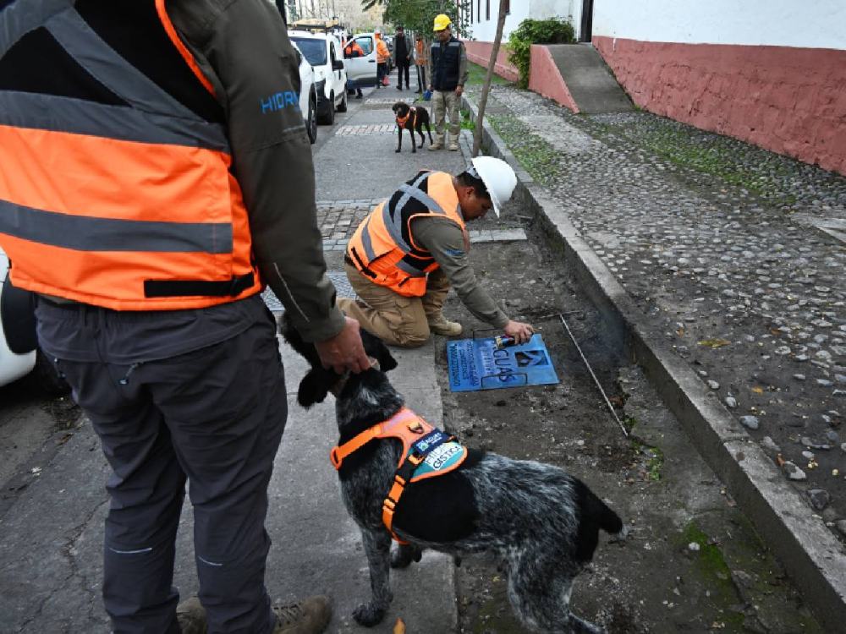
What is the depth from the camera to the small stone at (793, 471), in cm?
297.8
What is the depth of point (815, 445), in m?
3.166
